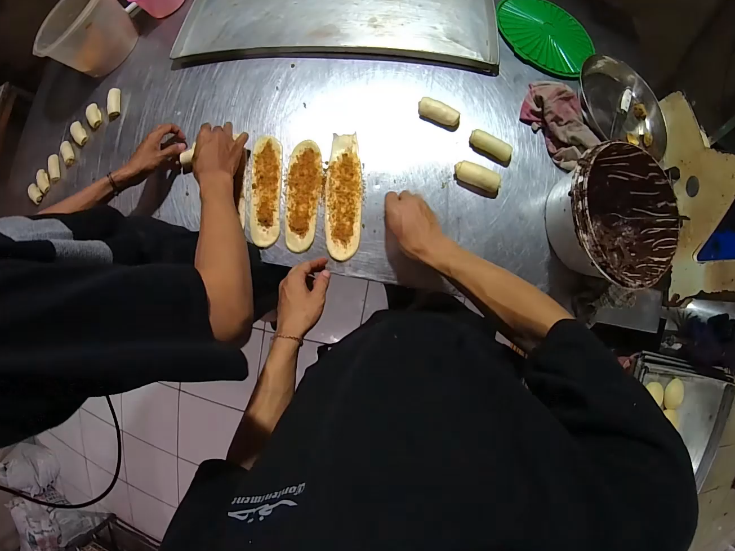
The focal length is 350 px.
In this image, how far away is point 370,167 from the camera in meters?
0.596

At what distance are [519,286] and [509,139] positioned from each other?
33.6 centimetres

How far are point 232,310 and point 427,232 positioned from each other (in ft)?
0.967

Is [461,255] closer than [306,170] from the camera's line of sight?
Yes

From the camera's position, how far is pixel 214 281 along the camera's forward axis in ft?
1.097

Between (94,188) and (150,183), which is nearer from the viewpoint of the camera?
(94,188)

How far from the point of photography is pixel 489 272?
429mm

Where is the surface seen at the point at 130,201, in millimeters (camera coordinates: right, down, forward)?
(-515, -168, 620)

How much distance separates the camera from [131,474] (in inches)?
56.27

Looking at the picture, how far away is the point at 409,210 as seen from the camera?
19.79 inches

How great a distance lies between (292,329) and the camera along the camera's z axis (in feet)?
1.531

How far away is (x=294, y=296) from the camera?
48.3cm

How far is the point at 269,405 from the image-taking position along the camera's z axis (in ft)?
1.361

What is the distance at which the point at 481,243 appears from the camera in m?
0.582

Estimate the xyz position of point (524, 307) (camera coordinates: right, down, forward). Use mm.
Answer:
(188, 37, 382)

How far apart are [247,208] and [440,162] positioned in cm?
35.6

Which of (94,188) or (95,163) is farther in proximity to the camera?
(95,163)

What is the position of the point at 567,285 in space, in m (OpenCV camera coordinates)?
(0.372, 0.016, 0.566)

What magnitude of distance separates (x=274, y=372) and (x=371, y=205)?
0.323 metres

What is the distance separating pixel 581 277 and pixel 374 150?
44.7 cm

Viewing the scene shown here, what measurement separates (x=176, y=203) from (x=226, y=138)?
0.618ft
